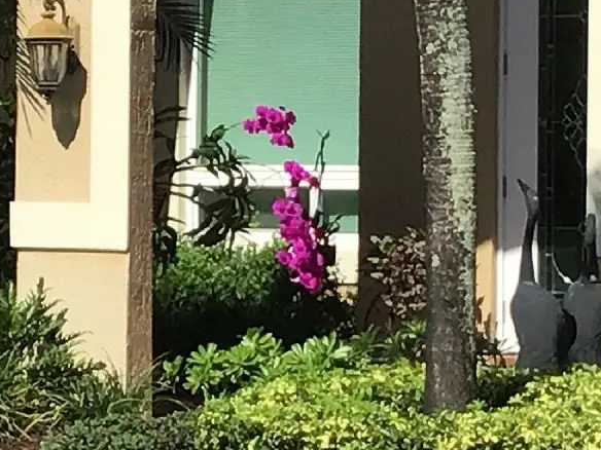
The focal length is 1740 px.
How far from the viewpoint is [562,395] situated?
24.4 feet

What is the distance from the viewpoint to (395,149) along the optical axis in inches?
484

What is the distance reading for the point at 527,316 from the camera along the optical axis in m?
8.49

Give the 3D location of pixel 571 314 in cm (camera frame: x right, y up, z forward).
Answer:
(133, -44, 858)

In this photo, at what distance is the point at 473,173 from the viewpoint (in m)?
7.03

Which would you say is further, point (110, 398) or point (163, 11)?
point (163, 11)

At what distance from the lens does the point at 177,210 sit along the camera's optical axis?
14205 millimetres

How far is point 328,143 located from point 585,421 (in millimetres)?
6876

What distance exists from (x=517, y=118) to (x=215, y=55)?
2916 millimetres

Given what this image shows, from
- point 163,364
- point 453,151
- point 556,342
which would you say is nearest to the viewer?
point 453,151

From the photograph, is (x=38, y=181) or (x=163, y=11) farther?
(x=163, y=11)

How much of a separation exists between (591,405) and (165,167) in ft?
15.3

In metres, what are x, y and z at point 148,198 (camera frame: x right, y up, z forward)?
(-0.85, 0.15, 9.77)

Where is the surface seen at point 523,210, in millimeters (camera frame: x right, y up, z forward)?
(1540, 104, 12091)

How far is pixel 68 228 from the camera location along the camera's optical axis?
31.9 ft

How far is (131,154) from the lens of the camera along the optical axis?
9615 millimetres

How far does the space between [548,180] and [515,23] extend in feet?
3.61

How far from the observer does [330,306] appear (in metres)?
12.5

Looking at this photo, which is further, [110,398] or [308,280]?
[308,280]

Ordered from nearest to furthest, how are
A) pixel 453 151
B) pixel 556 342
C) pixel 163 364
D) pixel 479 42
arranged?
pixel 453 151, pixel 556 342, pixel 163 364, pixel 479 42

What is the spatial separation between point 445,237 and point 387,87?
5367 mm

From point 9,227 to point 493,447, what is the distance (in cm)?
450

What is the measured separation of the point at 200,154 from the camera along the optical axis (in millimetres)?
11504
